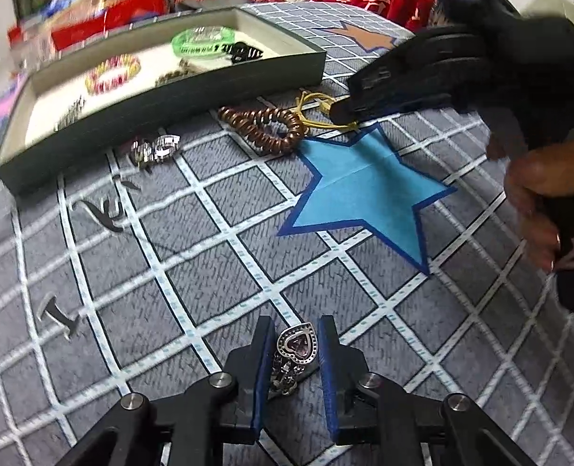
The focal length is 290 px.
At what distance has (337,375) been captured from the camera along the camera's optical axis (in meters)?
0.077

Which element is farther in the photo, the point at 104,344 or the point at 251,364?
the point at 104,344

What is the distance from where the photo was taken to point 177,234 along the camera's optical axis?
0.491ft

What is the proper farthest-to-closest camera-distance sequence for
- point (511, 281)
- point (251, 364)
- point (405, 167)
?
point (405, 167), point (511, 281), point (251, 364)

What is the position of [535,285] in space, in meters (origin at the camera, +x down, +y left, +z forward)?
(0.036, -0.184, 0.156)

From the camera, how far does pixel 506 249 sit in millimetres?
170

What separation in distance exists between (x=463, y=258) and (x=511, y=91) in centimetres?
11.5

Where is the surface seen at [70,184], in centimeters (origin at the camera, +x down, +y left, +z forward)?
(-3.6, 15.1, 16.1)

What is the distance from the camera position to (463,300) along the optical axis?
0.474 ft

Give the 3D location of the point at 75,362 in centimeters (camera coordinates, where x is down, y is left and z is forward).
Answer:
(6.1, 10.4, 10.5)

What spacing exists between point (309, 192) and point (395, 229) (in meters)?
0.056

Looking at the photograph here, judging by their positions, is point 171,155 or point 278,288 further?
point 171,155

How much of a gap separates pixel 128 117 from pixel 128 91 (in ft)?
0.261

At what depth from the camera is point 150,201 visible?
6.29 inches

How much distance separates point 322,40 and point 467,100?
324 millimetres

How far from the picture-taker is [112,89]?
8.84 inches

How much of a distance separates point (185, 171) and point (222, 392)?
0.142 m

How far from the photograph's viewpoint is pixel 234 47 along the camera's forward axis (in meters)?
0.246

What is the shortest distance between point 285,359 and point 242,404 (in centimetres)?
5.0

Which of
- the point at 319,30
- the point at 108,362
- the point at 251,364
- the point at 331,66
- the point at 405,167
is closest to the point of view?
the point at 251,364

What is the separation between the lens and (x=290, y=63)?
0.216m

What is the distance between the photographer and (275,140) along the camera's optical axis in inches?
7.26

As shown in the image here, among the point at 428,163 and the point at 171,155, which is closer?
the point at 171,155
